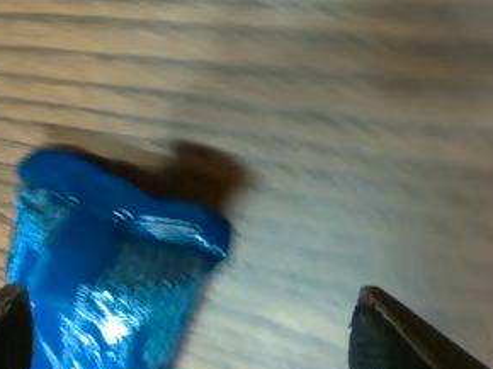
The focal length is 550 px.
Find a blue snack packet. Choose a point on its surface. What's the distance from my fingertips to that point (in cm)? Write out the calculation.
Where the fingertips would meet: at (187, 315), depth ≈ 9.5 cm
Blue snack packet: at (116, 254), depth ≈ 13.5 cm
Ahead = object depth − fingertip depth = 13.5 − 9.5 = 4.0 cm
Right of the fingertips ≈ -1.7 cm
Down from the fingertips ≈ 0.0 cm
Distance = √(ahead² + right² + down²) = √(4.0² + (-1.7)² + 0.0²) = 4.3 cm
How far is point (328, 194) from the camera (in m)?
0.14
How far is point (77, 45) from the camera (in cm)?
14.5
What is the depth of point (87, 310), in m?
0.13
